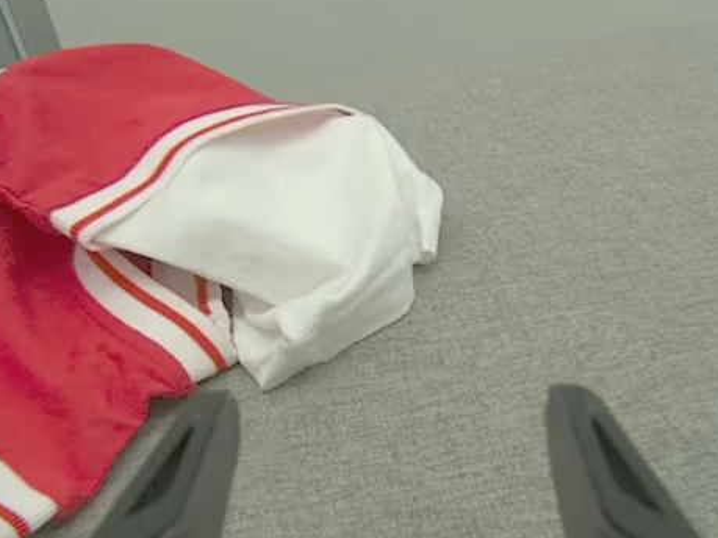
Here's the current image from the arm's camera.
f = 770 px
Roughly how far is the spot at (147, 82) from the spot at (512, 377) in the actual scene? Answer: Best guess: 168 mm.
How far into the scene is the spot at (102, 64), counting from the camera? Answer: I'd estimate 286 mm.
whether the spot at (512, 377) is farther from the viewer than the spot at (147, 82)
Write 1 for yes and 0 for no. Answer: 0
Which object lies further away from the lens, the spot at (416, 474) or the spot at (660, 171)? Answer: The spot at (660, 171), I'd say.
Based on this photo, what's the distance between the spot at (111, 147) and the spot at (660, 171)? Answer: My estimate is 205 mm.
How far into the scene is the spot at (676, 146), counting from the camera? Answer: Somewhere near 324 mm.
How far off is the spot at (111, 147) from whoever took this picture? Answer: Estimated at 254 mm.
